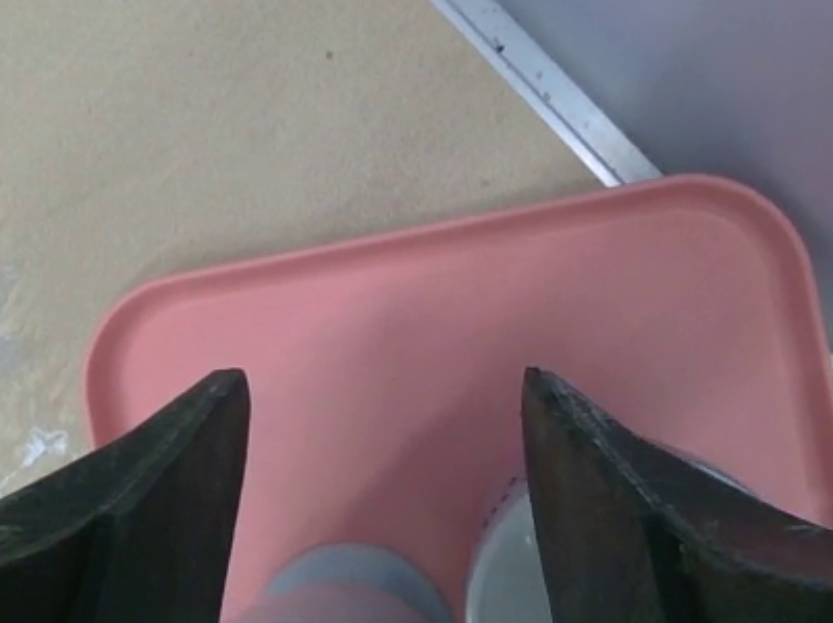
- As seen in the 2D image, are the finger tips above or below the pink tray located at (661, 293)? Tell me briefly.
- In the 2D image, the finger tips are below the pink tray located at (661, 293).
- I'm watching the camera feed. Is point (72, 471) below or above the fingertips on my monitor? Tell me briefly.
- Point (72, 471) appears below the fingertips in the shot.
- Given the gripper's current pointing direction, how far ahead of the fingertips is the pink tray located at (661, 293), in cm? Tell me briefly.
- Roughly 7.6 centimeters.
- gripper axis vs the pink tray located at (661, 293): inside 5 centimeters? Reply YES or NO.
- NO
